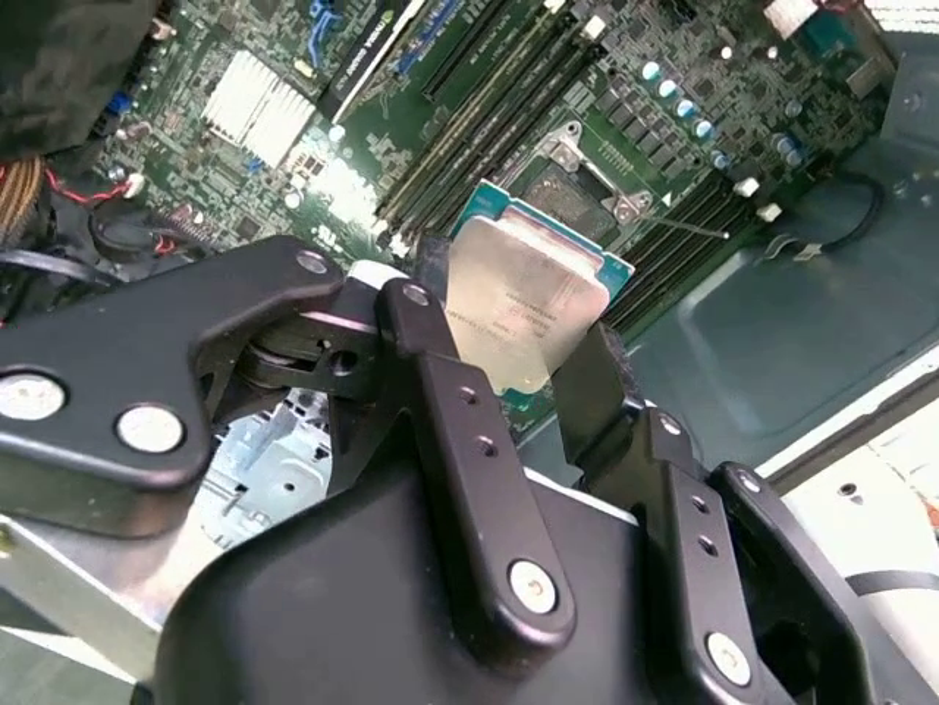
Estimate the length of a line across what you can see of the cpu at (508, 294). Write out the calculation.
True size ≈ 4.1 cm
Endpoints: (447, 256), (580, 339)
Size in pixels = √((580 − 447)² + (339 − 256)²) = 157 px
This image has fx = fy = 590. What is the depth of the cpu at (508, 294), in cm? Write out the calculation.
Depth = focal length × true size ÷ size in pixels = 590 × 4.1 ÷ 157 = 15.4 cm
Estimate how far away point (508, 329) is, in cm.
15.3
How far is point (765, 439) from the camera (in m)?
0.239
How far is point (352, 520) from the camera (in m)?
0.066
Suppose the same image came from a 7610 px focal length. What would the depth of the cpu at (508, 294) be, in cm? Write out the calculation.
Depth = focal length × true size ÷ size in pixels = 7610 × 4.1 ÷ 157 = 198.7 cm
